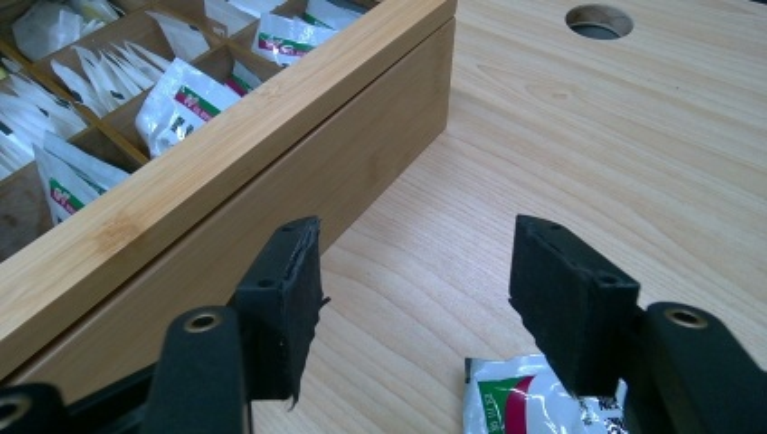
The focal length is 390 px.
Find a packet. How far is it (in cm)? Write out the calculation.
Pixel: (187, 98)
Endpoints: (138, 127), (210, 78)
Span in the image = sqrt((210 - 138)^2 + (127 - 78)^2) = 87 px
Physical span ≈ 4.0 cm
Depth = focal length * physical span / span in the image = 390 * 4.0 / 87 = 17.9 cm
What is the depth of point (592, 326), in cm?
7.0
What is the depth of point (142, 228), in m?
0.117
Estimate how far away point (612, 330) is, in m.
0.070
